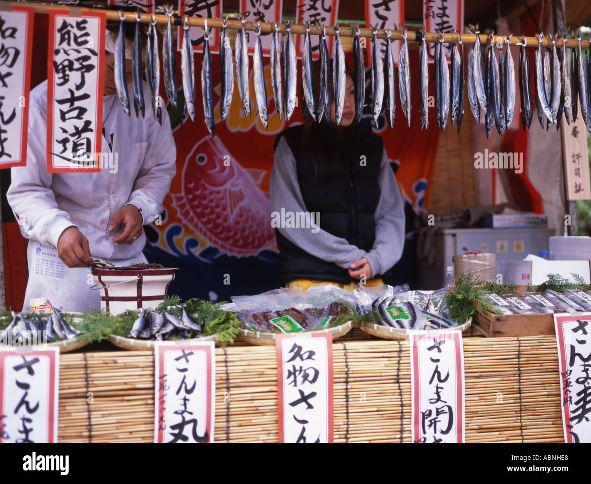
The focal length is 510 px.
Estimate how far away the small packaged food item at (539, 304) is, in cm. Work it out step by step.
Edges: (520, 296), (563, 311)
Physical size: about 23.3 cm
Size in the image = sqrt((563 - 520)^2 + (311 - 296)^2) = 46 px
Distance from the camera = focal length * physical size / size in the image = 510 * 23.3 / 46 = 258.3 cm
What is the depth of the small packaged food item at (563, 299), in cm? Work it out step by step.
Edges: (546, 289), (582, 311)
Physical size: about 22.2 cm
Size in the image = sqrt((582 - 546)^2 + (311 - 289)^2) = 42 px
Distance from the camera = focal length * physical size / size in the image = 510 * 22.2 / 42 = 269.6 cm
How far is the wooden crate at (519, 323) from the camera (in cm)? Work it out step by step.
Edges: (473, 323), (554, 326)
Physical size: about 38.3 cm
Size in the image = sqrt((554 - 473)^2 + (326 - 323)^2) = 81 px
Distance from the camera = focal length * physical size / size in the image = 510 * 38.3 / 81 = 241.1 cm
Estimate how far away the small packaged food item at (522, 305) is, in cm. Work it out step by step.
Edges: (503, 297), (539, 312)
Physical size: about 19.2 cm
Size in the image = sqrt((539 - 503)^2 + (312 - 297)^2) = 39 px
Distance from the camera = focal length * physical size / size in the image = 510 * 19.2 / 39 = 251.1 cm
